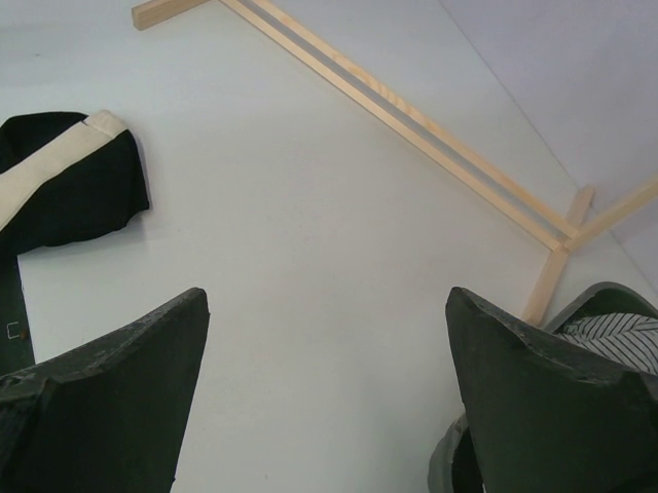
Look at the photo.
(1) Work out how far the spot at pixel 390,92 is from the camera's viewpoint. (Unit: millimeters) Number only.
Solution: 569
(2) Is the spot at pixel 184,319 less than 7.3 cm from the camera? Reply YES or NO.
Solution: NO
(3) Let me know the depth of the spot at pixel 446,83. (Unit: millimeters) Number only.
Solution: 679
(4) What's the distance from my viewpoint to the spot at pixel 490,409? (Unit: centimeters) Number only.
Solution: 11.0
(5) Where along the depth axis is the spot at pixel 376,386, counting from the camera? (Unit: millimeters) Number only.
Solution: 406
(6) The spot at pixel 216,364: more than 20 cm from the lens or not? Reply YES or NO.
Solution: YES
